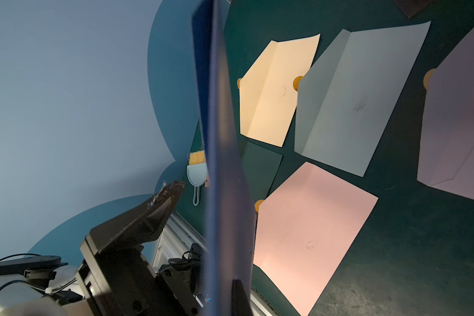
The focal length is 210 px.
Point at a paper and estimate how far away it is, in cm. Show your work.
Location: (352, 83)
Endpoints: (313, 65), (396, 102)
Apparent size = sqrt((396 - 313)^2 + (102 - 65)^2) = 91 px
Actual size ≈ 14.0 cm
Depth = focal length * actual size / apparent size = 210 * 14.0 / 91 = 32.3 cm
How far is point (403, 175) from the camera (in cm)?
29.0
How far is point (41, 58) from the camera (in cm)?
49.0
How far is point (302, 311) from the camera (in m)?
0.36
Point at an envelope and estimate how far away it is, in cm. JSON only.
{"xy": [267, 92], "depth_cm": 49.6}
